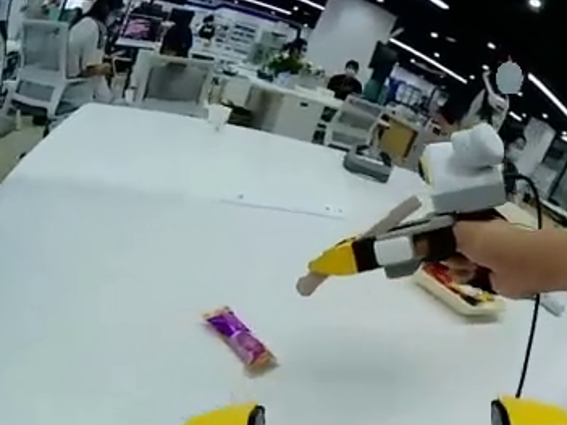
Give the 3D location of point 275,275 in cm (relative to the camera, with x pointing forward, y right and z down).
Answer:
(48.3, -1.3, 8.8)

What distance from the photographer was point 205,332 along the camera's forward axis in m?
0.351

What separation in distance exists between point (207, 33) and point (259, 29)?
947mm

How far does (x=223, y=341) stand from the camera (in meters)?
0.347

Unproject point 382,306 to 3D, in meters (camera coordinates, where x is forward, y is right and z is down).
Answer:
(0.482, 0.144, 0.140)

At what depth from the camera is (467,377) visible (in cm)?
37.2

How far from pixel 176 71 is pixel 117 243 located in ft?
5.477

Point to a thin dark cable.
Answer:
(529, 345)

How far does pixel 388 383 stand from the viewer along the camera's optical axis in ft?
1.120

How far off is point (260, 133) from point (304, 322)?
35.24 inches

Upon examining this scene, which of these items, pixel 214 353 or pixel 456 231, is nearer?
pixel 456 231

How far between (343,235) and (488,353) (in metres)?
0.350

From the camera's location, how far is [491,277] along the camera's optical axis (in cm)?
25.6

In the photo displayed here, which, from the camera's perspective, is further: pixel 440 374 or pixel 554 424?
pixel 440 374

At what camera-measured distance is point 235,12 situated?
18.101 feet

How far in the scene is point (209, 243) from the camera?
0.508 metres

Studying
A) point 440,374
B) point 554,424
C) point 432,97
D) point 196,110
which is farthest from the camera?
point 432,97

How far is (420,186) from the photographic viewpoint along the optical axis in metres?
1.276
